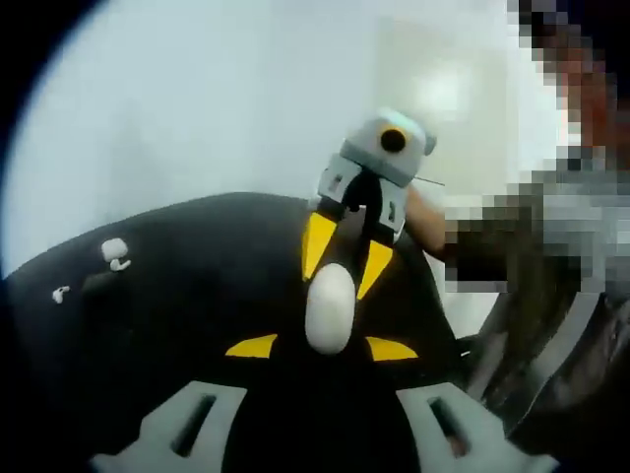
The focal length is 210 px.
* **farther from camera (the black table near (197, 297) vs the spot at pixel (423, 97)):** the spot at pixel (423, 97)
* **lens-to-spot at pixel (381, 333) distance:** 16cm
* **est. distance the black table near (197, 297) to the spot at pixel (276, 121):** 79cm
* **the spot at pixel (422, 308) depth:** 19cm
